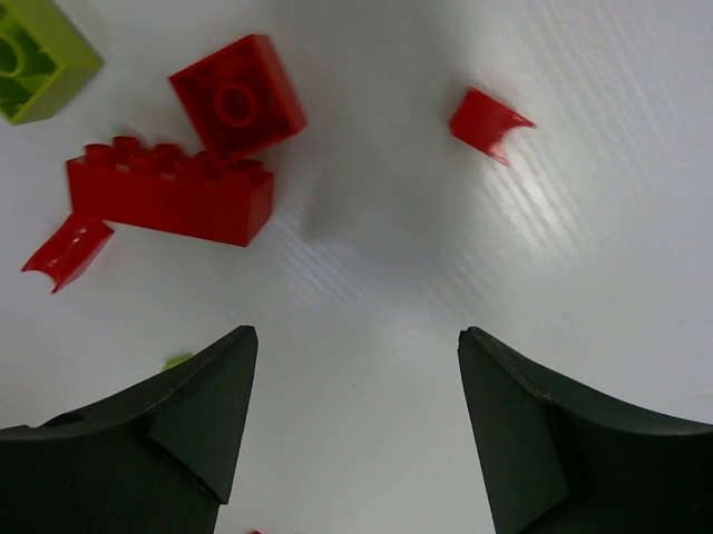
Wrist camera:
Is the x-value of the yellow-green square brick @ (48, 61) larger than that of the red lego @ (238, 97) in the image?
no
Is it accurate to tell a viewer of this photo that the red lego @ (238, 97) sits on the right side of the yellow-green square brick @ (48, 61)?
yes
